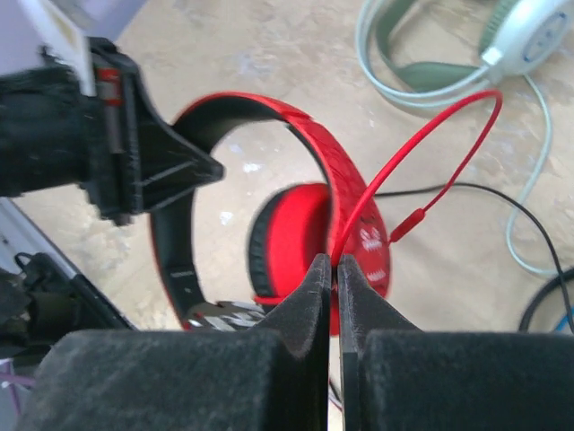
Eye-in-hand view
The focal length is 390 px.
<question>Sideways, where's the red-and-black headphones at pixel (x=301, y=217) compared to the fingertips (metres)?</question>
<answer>Should be 0.017 metres to the left.</answer>
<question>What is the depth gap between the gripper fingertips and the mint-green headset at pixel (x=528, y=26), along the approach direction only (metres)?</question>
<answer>Looks like 0.280 metres.</answer>
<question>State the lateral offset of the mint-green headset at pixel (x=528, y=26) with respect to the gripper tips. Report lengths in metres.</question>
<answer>Roughly 0.176 metres to the right.</answer>
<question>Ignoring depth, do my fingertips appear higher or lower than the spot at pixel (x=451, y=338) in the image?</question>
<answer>The fingertips are higher in the image.</answer>
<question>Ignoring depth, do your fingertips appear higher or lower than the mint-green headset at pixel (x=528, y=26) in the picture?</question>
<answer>The fingertips are lower in the picture.</answer>
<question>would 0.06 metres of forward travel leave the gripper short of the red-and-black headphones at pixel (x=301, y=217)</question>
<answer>Nope</answer>
